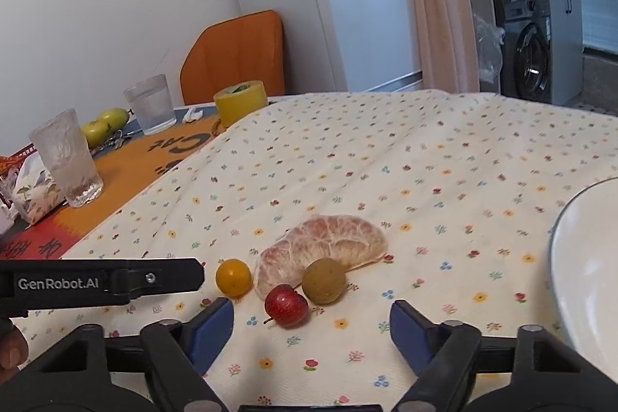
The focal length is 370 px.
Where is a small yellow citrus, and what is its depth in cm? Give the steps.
Position in the image: (233, 278)
Endpoints: (224, 260), (242, 296)
Size in pixels = √((242 - 224)² + (296 - 260)²) = 40 px
True size ≈ 2.6 cm
Depth = focal length × true size / size in pixels = 370 × 2.6 / 40 = 24.1 cm
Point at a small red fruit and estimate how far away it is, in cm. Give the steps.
Position in the image: (286, 306)
Endpoints: (270, 291), (303, 323)
Size in pixels = √((303 - 270)² + (323 - 291)²) = 46 px
True size ≈ 2.6 cm
Depth = focal length × true size / size in pixels = 370 × 2.6 / 46 = 20.9 cm
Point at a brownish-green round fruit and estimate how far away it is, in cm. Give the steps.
Position in the image: (323, 280)
Endpoints: (323, 258), (323, 305)
Size in pixels = 305 - 258 = 47 px
True size ≈ 2.8 cm
Depth = focal length × true size / size in pixels = 370 × 2.8 / 47 = 22.0 cm
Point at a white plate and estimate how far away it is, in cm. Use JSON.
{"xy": [593, 267], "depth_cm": 16.1}
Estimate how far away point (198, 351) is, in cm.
9.7
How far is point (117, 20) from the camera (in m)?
0.993
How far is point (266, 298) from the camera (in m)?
0.205
